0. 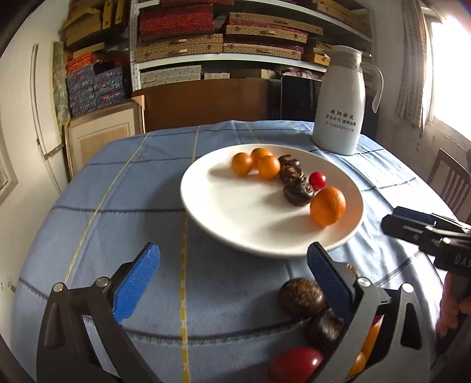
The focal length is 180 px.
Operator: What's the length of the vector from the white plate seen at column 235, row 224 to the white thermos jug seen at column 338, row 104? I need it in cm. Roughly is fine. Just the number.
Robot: 39
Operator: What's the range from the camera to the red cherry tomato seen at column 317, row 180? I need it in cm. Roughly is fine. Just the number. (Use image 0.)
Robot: 25
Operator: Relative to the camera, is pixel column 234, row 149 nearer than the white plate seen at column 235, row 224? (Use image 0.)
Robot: No.
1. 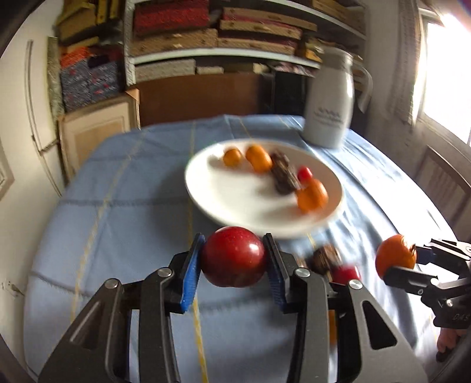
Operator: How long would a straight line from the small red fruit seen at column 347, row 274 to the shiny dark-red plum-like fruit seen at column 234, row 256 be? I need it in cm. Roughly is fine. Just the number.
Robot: 14
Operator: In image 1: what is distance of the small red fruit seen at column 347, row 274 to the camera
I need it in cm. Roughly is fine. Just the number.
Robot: 15
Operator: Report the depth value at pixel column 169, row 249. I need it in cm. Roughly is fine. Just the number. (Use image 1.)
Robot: 21
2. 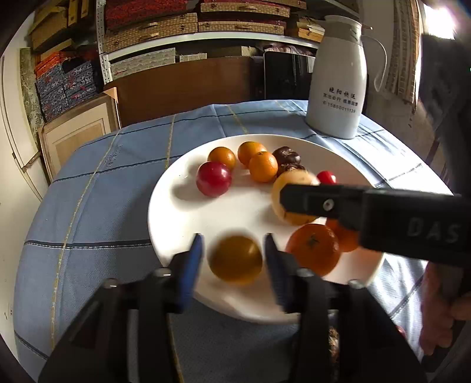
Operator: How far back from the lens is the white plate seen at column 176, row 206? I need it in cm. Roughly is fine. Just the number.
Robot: 18
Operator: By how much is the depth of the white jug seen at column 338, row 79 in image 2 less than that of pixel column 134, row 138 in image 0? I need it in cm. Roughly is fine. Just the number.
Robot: 21
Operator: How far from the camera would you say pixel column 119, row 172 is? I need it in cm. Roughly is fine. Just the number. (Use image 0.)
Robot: 32
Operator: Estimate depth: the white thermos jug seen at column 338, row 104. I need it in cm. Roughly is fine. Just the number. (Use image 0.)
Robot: 35
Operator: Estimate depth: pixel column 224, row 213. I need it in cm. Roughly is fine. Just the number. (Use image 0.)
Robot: 22
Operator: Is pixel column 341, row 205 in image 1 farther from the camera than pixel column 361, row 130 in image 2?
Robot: No.
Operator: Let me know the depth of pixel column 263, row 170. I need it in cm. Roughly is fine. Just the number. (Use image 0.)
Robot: 28
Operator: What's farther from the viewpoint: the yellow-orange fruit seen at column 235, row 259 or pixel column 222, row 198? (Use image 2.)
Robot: pixel column 222, row 198
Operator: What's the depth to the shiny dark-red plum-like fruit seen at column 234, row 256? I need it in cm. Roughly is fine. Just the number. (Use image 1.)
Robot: 9
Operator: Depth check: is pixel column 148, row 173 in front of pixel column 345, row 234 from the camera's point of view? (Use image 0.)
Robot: No.
